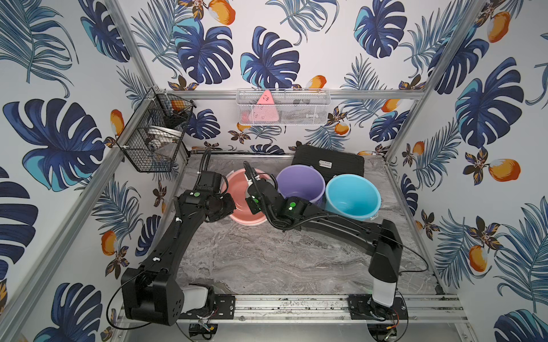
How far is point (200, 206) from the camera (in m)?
0.543
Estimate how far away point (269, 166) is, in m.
1.198
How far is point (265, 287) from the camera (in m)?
0.808
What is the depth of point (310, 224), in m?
0.518
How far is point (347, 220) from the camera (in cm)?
50.1
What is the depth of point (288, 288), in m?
0.802
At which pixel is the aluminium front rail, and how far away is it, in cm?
(249, 309), 76.7 cm
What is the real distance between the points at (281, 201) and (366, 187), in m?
0.463
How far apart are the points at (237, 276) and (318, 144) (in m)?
0.798
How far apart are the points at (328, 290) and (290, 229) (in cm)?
42.4
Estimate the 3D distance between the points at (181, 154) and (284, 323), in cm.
98.3
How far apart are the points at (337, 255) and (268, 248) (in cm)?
29.0
